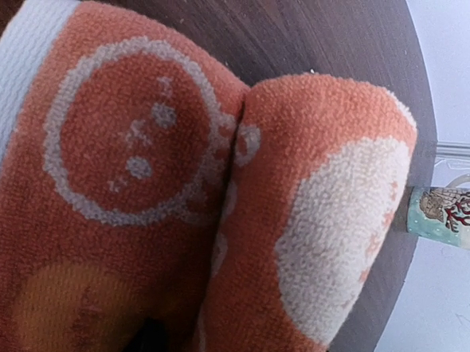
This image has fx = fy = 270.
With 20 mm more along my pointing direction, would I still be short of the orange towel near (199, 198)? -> No.
